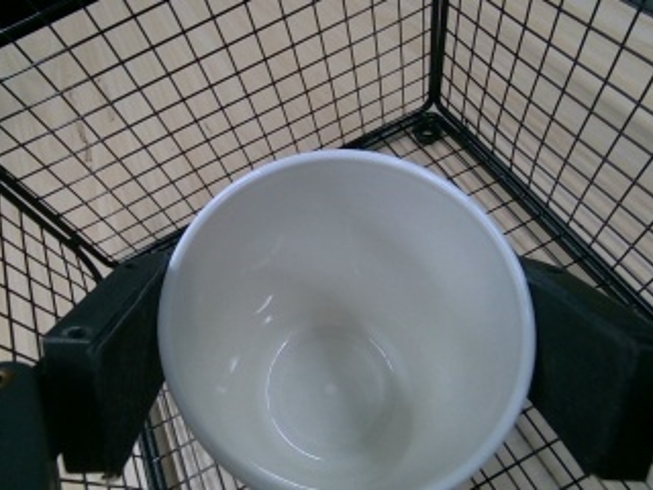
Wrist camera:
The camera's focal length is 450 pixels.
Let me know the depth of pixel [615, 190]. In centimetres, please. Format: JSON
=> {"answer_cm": 21.8}
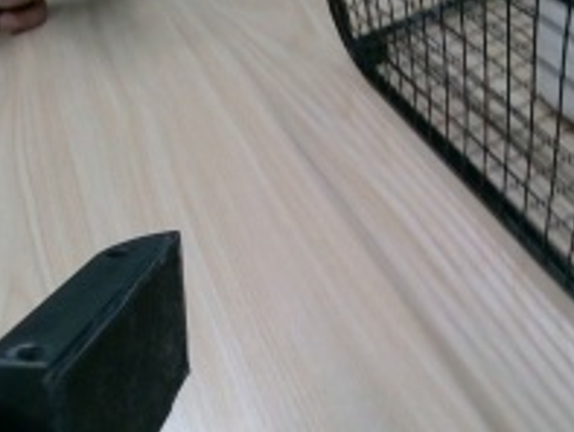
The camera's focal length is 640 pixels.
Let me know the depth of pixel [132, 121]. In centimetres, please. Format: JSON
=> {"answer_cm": 35.3}
